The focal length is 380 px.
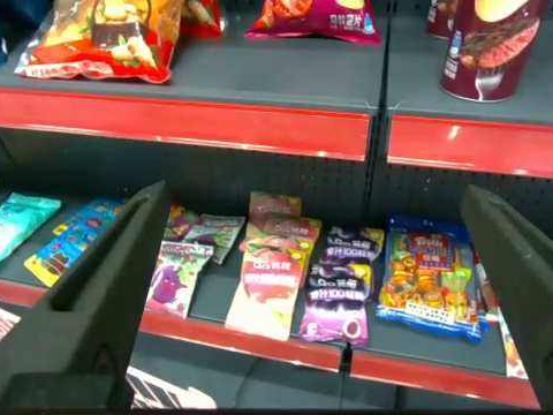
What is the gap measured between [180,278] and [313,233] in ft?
0.862

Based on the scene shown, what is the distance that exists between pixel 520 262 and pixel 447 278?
0.590 m

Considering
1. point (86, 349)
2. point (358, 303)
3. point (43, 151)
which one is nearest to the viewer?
point (86, 349)

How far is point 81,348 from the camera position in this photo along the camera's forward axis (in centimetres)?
7.3

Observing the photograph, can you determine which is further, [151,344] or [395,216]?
[151,344]

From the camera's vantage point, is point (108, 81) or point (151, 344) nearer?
point (108, 81)

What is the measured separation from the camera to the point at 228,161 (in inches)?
29.92

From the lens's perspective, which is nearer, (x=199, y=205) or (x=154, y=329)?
(x=154, y=329)

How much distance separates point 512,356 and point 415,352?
145 mm

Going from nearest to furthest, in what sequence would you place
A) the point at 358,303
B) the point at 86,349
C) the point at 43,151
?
the point at 86,349 < the point at 358,303 < the point at 43,151

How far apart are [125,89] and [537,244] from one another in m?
0.377

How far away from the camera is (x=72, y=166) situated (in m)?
0.853

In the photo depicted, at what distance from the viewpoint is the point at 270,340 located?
0.600 metres

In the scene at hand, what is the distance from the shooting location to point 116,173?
853 millimetres

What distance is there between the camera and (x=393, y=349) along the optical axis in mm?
571

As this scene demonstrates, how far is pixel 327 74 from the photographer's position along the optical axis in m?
0.378

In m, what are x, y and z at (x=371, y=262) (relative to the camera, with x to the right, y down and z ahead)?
(0.176, 0.101, 0.684)

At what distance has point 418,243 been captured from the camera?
26.71 inches

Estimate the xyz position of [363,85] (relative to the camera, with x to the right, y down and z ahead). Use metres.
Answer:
(0.082, -0.114, 0.352)

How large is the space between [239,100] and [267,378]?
78.3cm

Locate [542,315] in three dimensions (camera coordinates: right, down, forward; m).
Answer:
(0.062, 0.025, 0.085)

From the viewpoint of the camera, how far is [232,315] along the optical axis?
62.8 centimetres

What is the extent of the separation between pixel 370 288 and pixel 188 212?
41.7 cm
